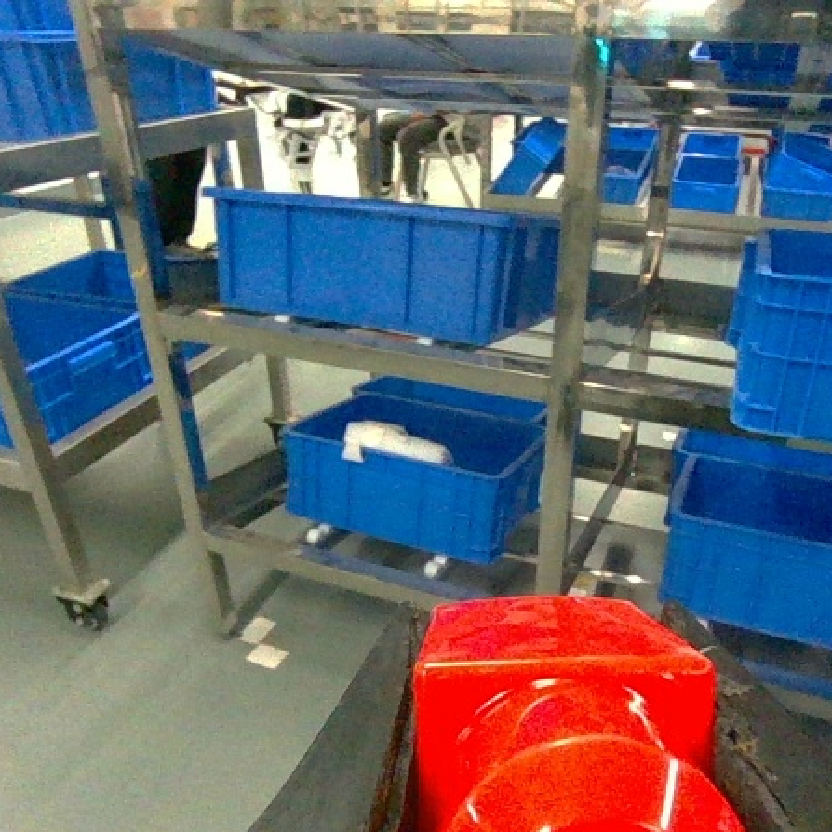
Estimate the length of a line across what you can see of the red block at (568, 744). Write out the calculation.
Actual span ≈ 3.2 cm
Edges: (417, 744), (711, 744)
Span in pixels = 711 - 417 = 294 px
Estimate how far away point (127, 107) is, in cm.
102.0
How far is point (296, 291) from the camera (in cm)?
110.4
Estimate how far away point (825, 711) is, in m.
1.053
